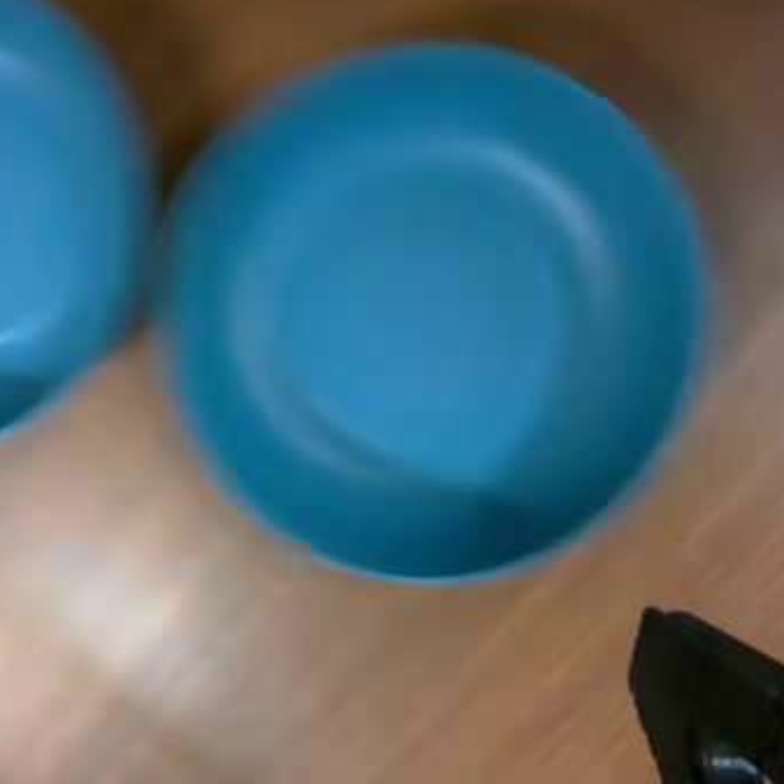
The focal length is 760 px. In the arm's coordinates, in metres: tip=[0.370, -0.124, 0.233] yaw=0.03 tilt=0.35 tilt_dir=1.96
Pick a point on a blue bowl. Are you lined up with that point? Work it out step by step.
Blue bowl: pixel (437, 300)
Spot straight below the gripper: (378, 390)
Offset right in the picture ≈ 0.025 m
Offset up in the picture ≈ 0.039 m
Picture right, in the arm's axes = (cos(yaw), sin(yaw)) = (cos(0.03), sin(0.03)) = (1.000, 0.030)
Picture up, in the arm's axes = (-sin(yaw), cos(yaw)) = (-0.030, 1.000)
Move = offset right * picture right + offset up * picture up = 0.025 * (1.000, 0.030) + 0.039 * (-0.030, 1.000) = (0.024, 0.040) m
New position = tip + move = (0.370, -0.124) + (0.024, 0.040) = (0.394, -0.084) m
Length of the move = sqrt(0.024^2 + 0.040^2) = 0.047 m
Lined up (within 0.02 m)? 0.047 >= 0.02, so no
